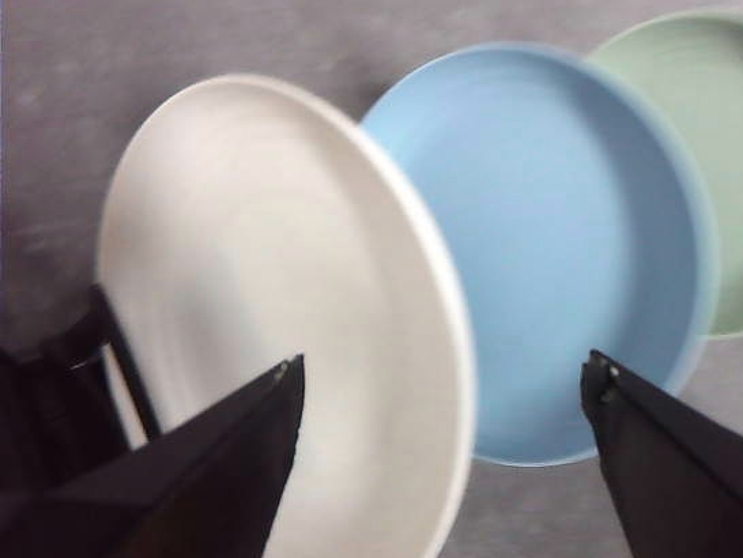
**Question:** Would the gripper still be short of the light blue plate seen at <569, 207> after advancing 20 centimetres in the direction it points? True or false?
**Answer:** False.

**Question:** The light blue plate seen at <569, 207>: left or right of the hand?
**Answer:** right

